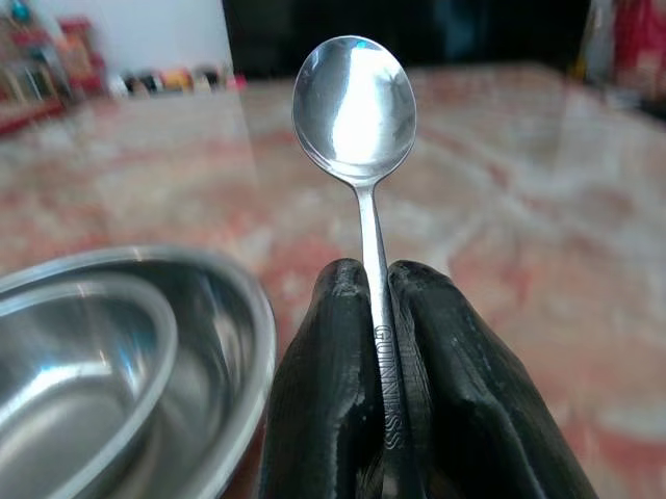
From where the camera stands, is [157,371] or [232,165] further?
[232,165]

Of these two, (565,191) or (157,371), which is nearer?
(157,371)

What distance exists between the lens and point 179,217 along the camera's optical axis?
0.354 meters

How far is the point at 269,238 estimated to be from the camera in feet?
1.017

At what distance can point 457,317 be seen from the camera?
69mm

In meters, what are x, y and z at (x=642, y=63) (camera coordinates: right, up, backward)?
(0.857, 0.494, -1.136)

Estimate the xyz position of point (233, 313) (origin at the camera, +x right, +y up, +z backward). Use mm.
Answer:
(-41, -30, -179)

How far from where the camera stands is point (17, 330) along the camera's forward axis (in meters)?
0.183

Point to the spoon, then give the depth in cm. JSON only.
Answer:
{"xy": [355, 99], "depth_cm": 13.7}

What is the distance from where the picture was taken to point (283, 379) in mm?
65

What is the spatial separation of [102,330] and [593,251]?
280mm

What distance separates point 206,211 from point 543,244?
262 mm

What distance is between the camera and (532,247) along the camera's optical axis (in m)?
0.270

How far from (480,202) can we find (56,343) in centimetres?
29.0

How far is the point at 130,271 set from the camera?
20.7 centimetres

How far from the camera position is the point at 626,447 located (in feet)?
0.510

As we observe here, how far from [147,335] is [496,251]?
0.211 meters
